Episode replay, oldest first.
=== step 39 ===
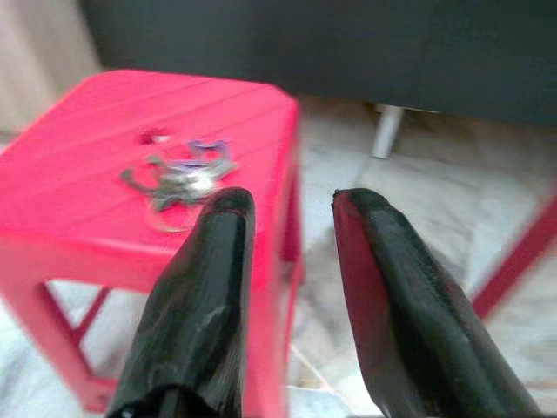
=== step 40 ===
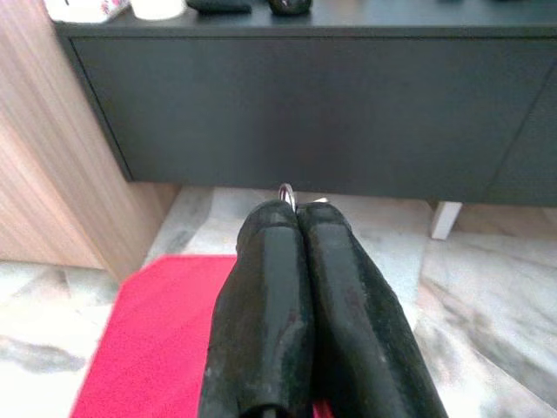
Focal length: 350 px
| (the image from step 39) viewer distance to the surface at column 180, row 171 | 29 cm. |
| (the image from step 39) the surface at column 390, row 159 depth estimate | 106 cm. |
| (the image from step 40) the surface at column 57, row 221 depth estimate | 67 cm. |
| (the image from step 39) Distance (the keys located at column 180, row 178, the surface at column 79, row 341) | 34 cm. |
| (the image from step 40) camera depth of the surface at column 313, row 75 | 56 cm. |
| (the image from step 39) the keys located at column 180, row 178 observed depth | 28 cm. |
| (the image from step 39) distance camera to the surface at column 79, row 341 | 47 cm. |
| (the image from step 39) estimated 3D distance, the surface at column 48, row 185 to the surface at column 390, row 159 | 94 cm. |
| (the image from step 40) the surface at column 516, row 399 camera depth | 65 cm. |
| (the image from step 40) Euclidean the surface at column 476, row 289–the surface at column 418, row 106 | 48 cm. |
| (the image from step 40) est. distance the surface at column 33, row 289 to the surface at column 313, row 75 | 84 cm. |
